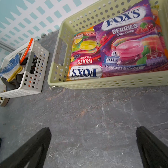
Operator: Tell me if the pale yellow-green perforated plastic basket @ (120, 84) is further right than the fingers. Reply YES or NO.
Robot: YES
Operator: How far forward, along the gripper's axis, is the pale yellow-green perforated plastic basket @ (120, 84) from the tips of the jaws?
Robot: It's 12.4 centimetres.
